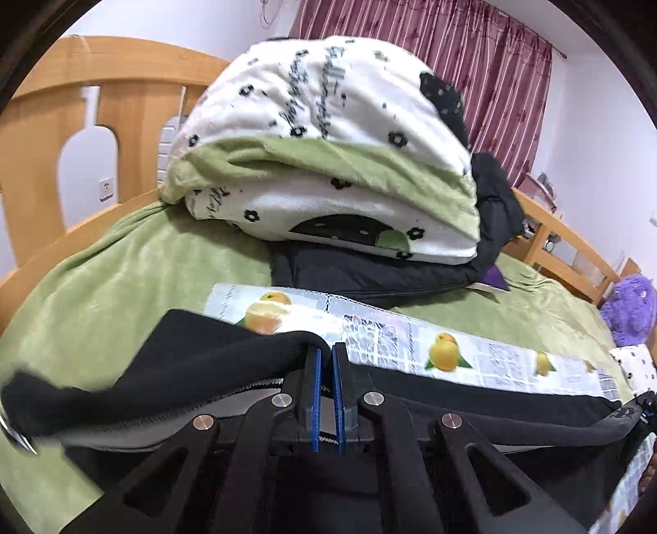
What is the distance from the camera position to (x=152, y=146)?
372mm

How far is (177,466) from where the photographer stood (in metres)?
0.05

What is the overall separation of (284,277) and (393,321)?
6.49 inches

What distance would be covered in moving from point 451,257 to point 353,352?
9.44 inches

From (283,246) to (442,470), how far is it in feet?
1.26

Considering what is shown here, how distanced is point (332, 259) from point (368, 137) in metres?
0.18

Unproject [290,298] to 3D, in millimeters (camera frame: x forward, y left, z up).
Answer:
(319, 42, -16)

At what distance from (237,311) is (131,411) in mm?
190

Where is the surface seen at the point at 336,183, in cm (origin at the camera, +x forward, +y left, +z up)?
(31.8, -1.6, 13.7)

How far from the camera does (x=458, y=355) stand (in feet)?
1.04

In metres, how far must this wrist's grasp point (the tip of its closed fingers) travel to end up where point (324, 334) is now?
0.16

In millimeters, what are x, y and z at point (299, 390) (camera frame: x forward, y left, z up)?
(84, 9, -37)

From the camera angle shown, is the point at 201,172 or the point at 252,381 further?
the point at 201,172

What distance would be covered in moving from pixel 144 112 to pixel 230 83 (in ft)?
0.61

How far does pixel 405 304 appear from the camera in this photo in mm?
394

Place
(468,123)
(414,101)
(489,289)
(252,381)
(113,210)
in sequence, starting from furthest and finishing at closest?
1. (468,123)
2. (489,289)
3. (113,210)
4. (414,101)
5. (252,381)

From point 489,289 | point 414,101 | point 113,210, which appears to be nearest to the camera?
point 414,101

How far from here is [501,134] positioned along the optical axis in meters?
1.48

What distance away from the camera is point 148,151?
36.9cm

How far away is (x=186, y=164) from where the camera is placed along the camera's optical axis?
0.35 m

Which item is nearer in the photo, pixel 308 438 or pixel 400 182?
pixel 308 438

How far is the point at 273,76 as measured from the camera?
0.29m

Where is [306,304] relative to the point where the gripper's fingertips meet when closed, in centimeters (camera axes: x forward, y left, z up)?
(18.8, 2.1, 1.1)

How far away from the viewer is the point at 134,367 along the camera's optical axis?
0.19 meters

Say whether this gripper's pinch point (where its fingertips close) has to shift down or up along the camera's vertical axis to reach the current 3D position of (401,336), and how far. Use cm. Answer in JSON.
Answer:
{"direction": "down", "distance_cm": 3.3}

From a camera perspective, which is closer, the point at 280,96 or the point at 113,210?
the point at 280,96

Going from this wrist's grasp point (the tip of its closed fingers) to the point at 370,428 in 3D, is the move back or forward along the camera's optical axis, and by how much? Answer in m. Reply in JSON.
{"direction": "back", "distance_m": 0.063}
